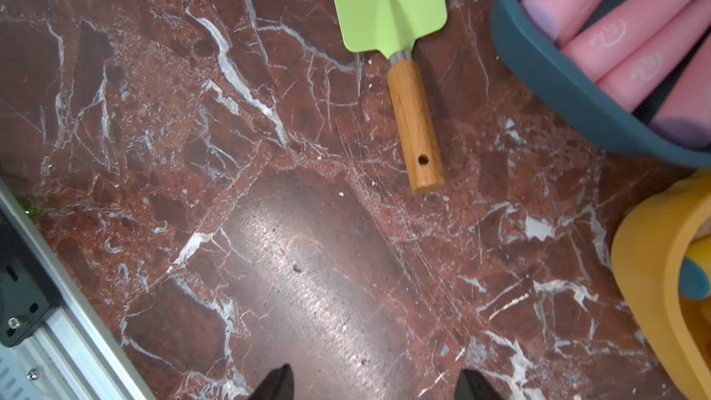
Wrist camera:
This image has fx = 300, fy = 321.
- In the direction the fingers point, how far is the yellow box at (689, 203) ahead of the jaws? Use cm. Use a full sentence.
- The forward distance from the fingertips along the tool axis to the yellow box is 6.8 cm.
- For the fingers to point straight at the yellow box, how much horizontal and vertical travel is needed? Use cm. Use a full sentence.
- In the wrist camera view, aligning the jaws with the yellow box takes a move of 15.1 cm right and 2.7 cm up.
